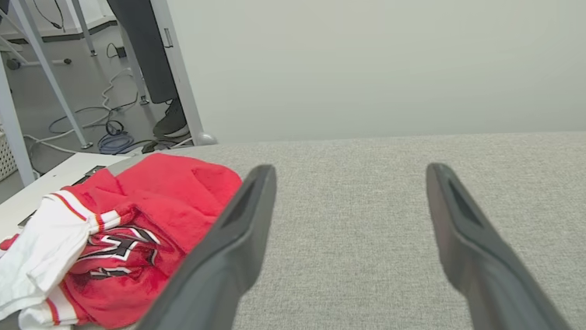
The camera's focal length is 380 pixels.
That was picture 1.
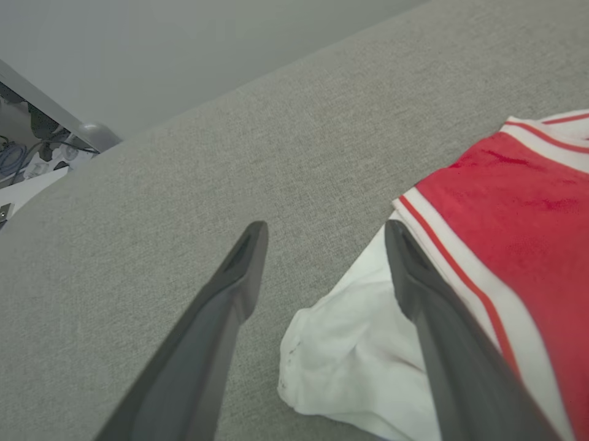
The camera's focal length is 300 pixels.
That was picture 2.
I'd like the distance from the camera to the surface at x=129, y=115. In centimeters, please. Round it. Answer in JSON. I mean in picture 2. {"result_cm": 51}
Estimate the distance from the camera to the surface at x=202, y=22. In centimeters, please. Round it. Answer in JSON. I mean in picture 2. {"result_cm": 41}
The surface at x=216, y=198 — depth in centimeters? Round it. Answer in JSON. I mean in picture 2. {"result_cm": 21}
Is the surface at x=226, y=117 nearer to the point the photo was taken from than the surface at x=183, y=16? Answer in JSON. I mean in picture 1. {"result": false}
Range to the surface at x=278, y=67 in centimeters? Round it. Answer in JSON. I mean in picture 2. {"result_cm": 50}
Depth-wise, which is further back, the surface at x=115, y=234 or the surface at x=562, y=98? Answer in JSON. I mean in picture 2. {"result": "surface at x=115, y=234"}
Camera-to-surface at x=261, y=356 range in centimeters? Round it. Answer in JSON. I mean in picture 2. {"result_cm": 16}
